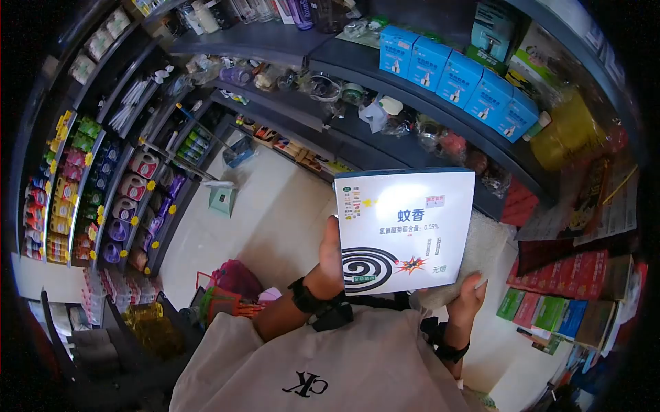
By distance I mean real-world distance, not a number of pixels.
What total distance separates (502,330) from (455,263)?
169.0 centimetres

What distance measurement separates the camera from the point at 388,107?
0.593 metres

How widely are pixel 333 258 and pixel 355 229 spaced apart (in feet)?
0.173

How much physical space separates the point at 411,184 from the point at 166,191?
80.45 inches

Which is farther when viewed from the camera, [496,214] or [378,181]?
[496,214]

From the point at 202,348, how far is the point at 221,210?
1673mm

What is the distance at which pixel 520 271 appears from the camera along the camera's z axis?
4.059ft

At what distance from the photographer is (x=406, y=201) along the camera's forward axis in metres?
0.197

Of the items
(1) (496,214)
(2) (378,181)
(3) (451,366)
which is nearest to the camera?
(2) (378,181)

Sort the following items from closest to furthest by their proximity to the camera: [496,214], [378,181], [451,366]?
[378,181]
[451,366]
[496,214]

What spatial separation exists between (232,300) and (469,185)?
101.7 cm

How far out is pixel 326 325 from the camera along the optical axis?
0.298 metres

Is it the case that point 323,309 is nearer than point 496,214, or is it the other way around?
point 323,309

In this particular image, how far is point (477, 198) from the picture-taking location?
22.04 inches

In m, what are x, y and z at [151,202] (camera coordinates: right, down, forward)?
(-1.658, -0.086, 1.426)

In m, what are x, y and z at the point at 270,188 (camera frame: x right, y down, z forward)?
(-0.485, -0.188, 1.645)

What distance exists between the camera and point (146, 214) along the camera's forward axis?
1.416m

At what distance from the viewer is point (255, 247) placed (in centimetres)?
179.2

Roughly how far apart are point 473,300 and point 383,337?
13.8 cm

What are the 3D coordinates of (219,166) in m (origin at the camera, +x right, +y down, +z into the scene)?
(-1.015, -0.414, 1.714)

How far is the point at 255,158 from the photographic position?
1574 millimetres

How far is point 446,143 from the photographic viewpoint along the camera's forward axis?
1.685 ft
